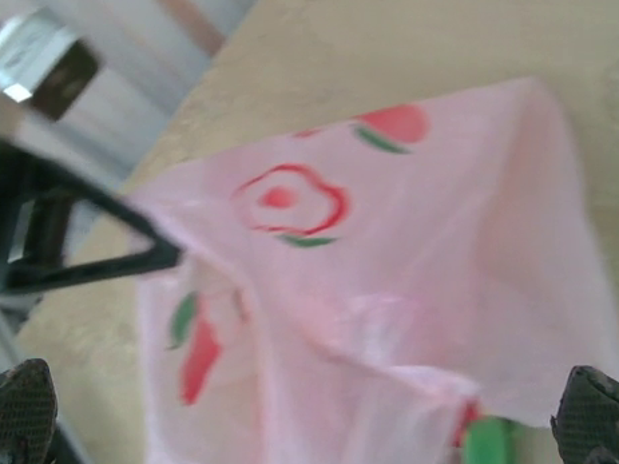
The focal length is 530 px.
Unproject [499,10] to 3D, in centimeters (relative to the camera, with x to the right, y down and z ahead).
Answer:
(18.7, -21.9, 51.1)

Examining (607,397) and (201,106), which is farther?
(201,106)

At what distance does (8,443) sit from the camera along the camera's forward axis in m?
0.081

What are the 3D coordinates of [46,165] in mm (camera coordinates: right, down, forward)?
(-123, -31, 242)

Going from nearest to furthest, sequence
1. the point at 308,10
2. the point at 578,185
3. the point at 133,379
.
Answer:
the point at 578,185 < the point at 133,379 < the point at 308,10

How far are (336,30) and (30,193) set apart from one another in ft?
1.499

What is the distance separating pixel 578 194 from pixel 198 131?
0.436m

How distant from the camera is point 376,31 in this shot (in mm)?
577

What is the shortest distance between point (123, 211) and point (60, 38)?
8.3 cm

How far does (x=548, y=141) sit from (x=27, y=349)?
62.4 cm

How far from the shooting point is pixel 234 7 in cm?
76.3

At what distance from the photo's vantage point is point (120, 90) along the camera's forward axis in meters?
0.702

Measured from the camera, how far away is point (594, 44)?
17.74 inches

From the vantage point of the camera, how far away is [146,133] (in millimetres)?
755

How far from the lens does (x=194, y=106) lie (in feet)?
2.218

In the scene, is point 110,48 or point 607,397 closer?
point 607,397

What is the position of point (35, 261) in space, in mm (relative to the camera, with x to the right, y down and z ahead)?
(-124, 13, 236)

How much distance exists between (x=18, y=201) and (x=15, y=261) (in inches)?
1.10

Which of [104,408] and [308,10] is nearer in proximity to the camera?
[104,408]

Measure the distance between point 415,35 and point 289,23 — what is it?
0.179m

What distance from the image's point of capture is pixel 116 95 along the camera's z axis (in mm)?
700

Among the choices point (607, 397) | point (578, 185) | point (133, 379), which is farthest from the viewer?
point (133, 379)

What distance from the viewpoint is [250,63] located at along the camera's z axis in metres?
0.656
